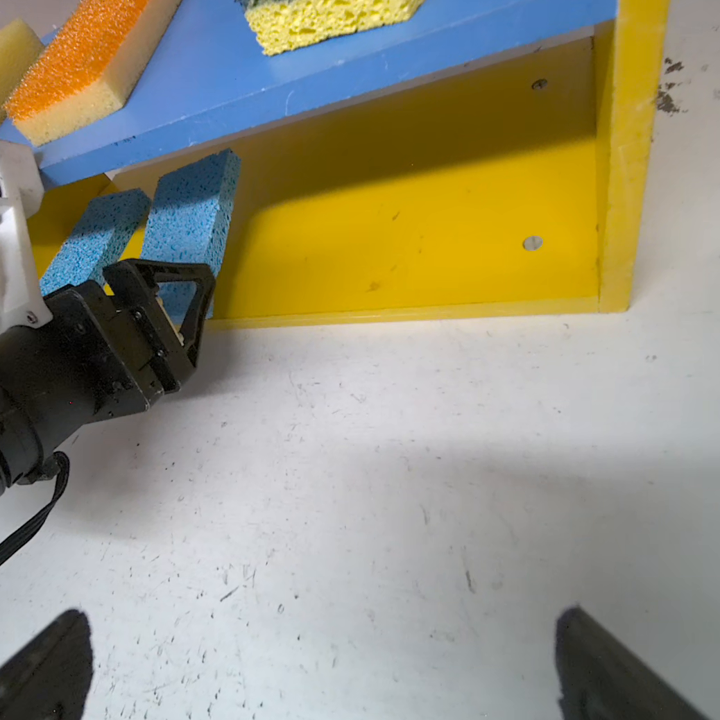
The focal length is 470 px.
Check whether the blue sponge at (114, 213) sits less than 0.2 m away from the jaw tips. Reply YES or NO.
NO
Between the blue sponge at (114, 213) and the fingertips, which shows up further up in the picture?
the blue sponge at (114, 213)
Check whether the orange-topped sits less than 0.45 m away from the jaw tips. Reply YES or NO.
YES
